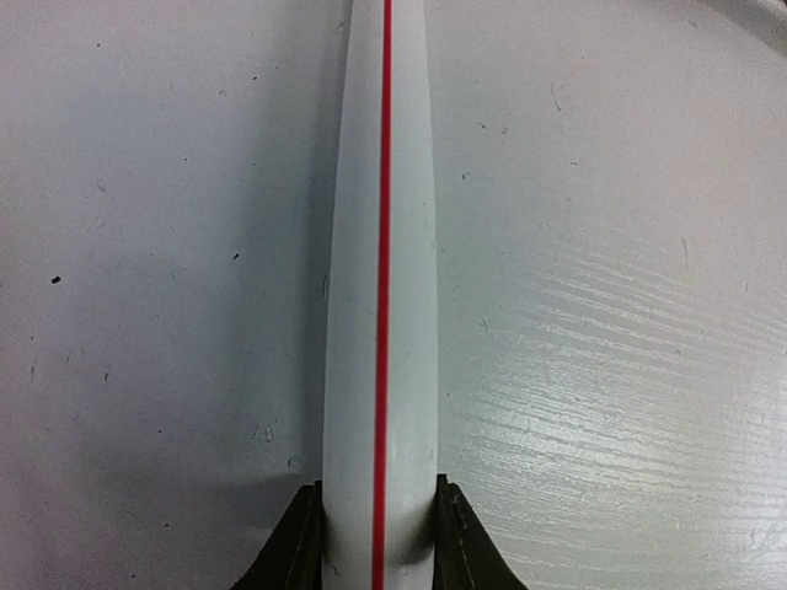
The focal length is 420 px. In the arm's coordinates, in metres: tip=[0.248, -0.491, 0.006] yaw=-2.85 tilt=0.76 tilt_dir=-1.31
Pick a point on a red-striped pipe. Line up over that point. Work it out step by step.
Red-striped pipe: pixel (381, 247)
Where the gripper would land: (383, 495)
Gap right in the picture ~ -0.001 m
Gap up in the picture ~ 0.064 m
Picture right, in the arm's axes = (cos(yaw), sin(yaw)) = (cos(-2.85), sin(-2.85)) = (-0.958, -0.287)
Picture up, in the arm's axes = (-sin(yaw), cos(yaw)) = (0.287, -0.958)
Move = gap right * picture right + gap up * picture up = -0.001 * (-0.958, -0.287) + 0.064 * (0.287, -0.958) = (0.019, -0.061) m
Target = tip + move = (0.248, -0.491) + (0.019, -0.061) = (0.267, -0.552) m
Distance to move = sqrt(0.019**2 + (-0.061)**2) = 0.064 m
Already lined up (within 0.02 m)? 0.064 >= 0.02, so no
